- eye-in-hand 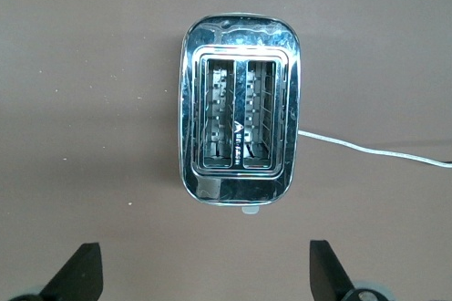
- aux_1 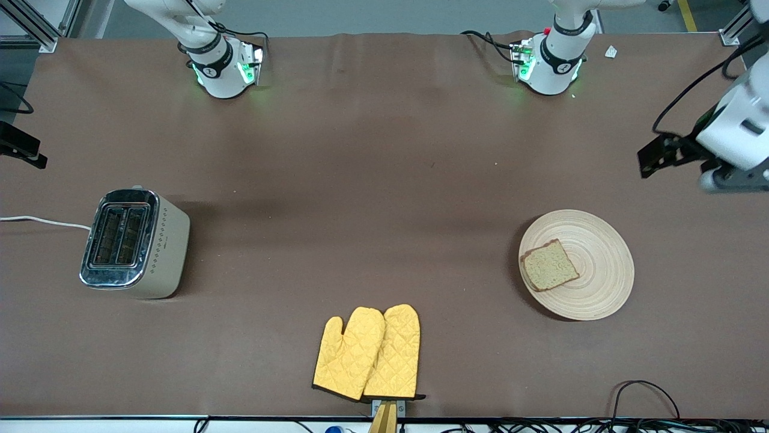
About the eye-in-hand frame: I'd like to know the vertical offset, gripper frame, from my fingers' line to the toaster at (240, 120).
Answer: 2.4 centimetres up.
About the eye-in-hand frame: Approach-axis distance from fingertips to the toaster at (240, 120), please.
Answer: Approximately 29.1 centimetres.
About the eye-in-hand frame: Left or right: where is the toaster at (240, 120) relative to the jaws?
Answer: Right.
